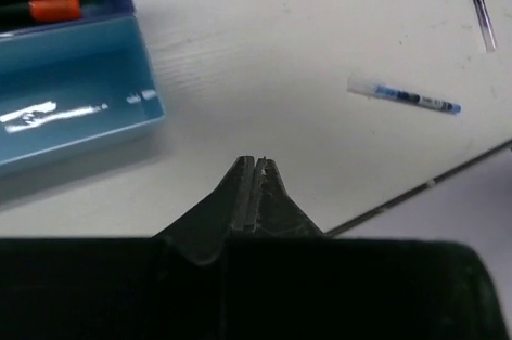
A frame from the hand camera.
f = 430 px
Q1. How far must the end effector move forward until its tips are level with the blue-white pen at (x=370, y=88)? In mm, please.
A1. 219 mm

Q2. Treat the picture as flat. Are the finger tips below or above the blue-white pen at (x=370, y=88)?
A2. Below

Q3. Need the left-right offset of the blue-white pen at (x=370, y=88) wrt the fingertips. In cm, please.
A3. Right: 10.5 cm

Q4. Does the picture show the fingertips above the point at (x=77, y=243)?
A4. Yes

